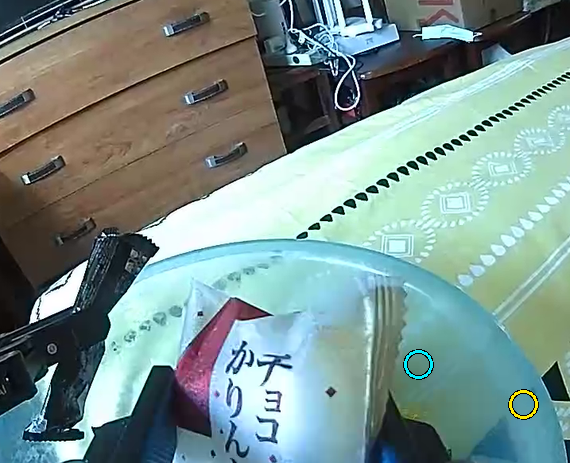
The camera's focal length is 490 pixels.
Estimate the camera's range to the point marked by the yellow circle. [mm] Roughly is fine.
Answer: 222 mm
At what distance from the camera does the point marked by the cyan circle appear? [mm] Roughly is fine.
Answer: 320 mm
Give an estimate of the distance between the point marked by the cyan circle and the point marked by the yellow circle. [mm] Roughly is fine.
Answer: 103 mm
